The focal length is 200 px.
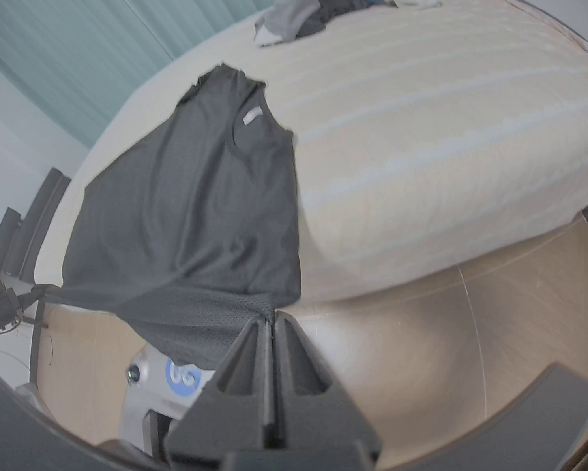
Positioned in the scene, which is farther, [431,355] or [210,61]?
[210,61]

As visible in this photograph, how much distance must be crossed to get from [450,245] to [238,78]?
42.7cm

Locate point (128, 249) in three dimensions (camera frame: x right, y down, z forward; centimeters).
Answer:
(-23.5, 2.6, 23.8)

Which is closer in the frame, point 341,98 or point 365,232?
point 365,232

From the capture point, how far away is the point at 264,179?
0.612ft

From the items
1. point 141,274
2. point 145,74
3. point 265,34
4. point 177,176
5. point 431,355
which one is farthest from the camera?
point 145,74

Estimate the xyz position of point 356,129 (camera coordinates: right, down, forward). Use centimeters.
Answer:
(6.6, -10.6, 19.1)

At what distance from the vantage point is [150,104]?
0.54 m

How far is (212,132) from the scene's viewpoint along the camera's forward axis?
10.75 inches

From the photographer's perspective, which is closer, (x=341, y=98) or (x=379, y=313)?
(x=341, y=98)

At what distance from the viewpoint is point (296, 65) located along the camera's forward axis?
28.8cm

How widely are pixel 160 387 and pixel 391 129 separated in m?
0.56

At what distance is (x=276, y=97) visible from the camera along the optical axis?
0.27 metres

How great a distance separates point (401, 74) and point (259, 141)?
0.21 m

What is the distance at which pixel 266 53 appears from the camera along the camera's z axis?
1.175 ft

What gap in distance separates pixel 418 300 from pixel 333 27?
2.232 feet

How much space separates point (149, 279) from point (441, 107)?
0.38 meters

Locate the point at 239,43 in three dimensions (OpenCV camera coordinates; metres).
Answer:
(-0.163, -0.634, 0.487)

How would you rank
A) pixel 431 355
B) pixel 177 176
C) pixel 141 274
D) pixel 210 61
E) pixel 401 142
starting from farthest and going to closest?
pixel 210 61, pixel 431 355, pixel 177 176, pixel 141 274, pixel 401 142

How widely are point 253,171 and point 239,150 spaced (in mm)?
55

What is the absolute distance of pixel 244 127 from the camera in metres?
0.25

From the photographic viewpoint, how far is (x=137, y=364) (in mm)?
343

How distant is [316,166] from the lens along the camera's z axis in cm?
19.1
